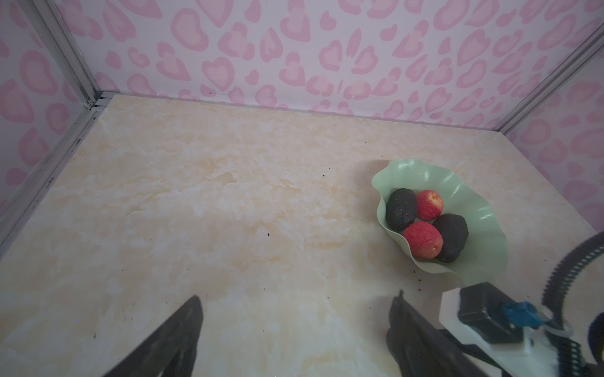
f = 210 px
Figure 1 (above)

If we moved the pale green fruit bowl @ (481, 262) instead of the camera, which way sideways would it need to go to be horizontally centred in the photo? Left.
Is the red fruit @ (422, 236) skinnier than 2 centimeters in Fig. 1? No.
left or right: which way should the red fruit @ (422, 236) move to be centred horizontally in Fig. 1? Left.
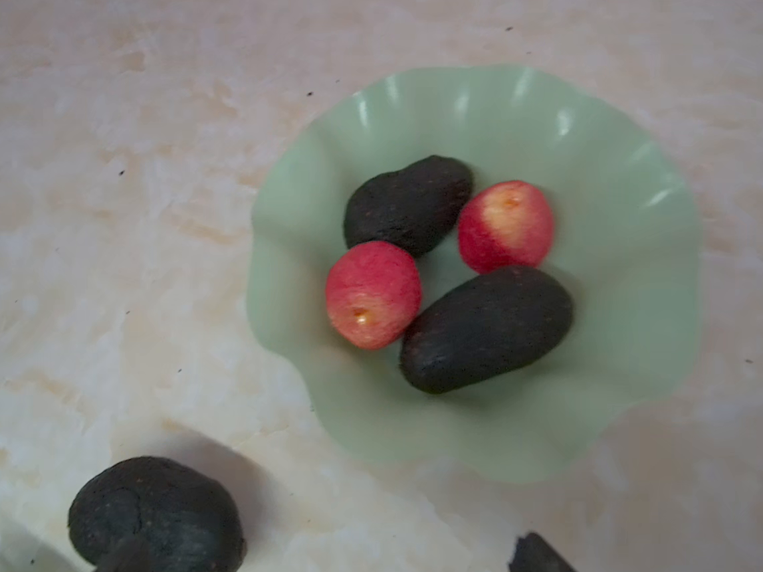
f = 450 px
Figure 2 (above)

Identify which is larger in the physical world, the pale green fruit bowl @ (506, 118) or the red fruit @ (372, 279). The pale green fruit bowl.
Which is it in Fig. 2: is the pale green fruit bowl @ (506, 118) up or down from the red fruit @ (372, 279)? Up.
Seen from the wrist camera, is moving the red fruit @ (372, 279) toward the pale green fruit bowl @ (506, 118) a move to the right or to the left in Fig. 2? Right.
